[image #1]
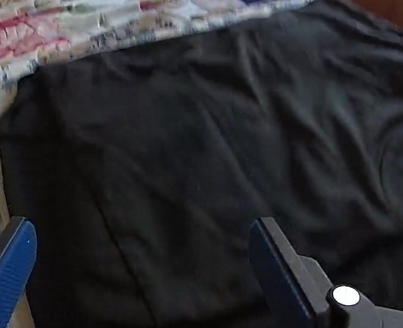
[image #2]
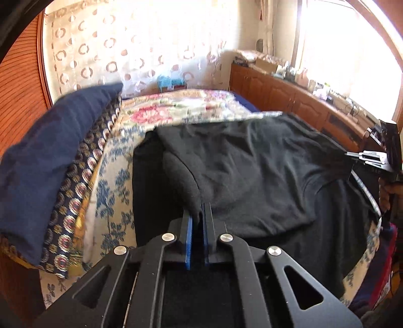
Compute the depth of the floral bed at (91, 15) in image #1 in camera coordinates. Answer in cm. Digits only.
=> 95.7
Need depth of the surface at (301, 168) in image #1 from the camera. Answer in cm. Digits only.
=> 24.7
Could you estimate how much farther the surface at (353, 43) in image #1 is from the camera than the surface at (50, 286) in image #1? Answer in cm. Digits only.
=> 18.7
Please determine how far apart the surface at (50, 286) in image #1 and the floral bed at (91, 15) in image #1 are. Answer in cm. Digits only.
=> 96.3
